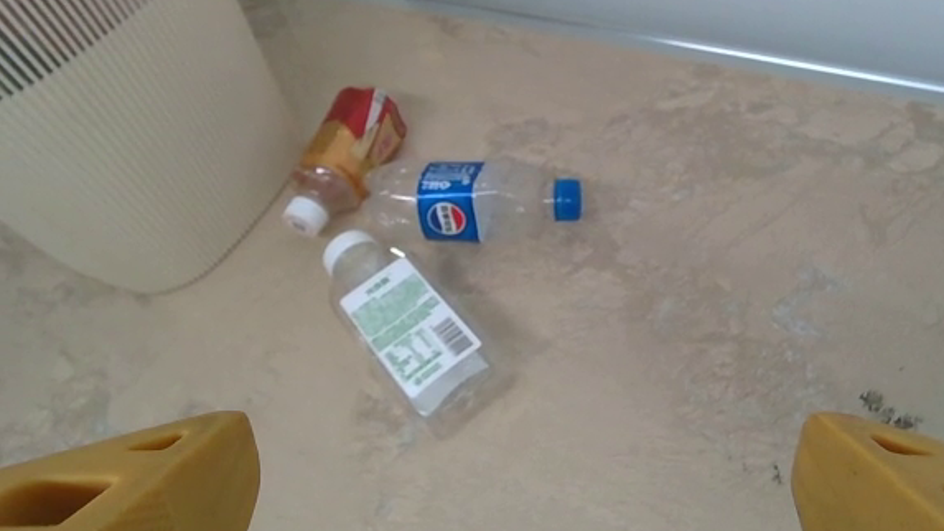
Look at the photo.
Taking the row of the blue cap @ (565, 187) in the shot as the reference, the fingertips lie below it.
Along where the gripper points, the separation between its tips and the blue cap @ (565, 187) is 34.8 centimeters.
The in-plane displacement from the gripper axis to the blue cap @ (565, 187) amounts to 2.7 centimeters to the right and 12.0 centimeters down.
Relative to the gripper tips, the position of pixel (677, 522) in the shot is lower.
